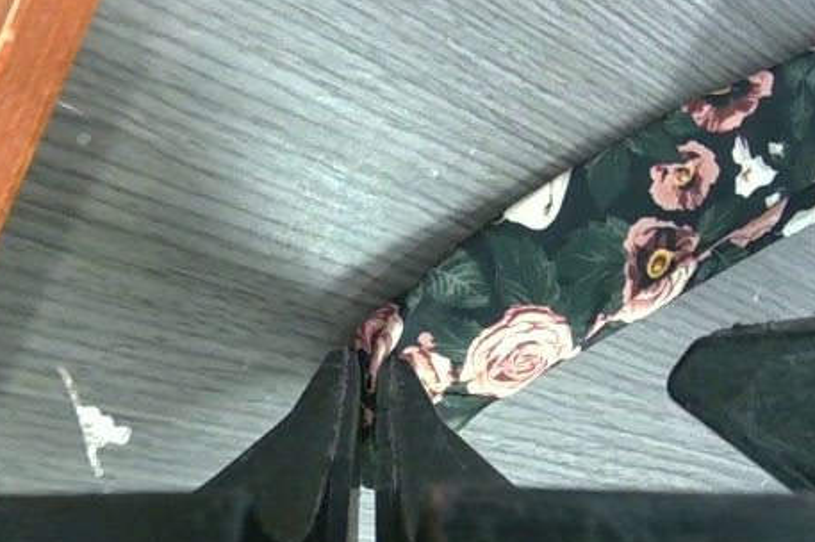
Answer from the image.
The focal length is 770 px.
Q1. By how much should the gripper move forward to bring its tips level with the fabric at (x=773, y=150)?
[1] 4.9 cm
[2] 2.9 cm
A1. [1]

Q2. Would you say the fabric is left or right of the gripper?
[1] left
[2] right
A2. [2]

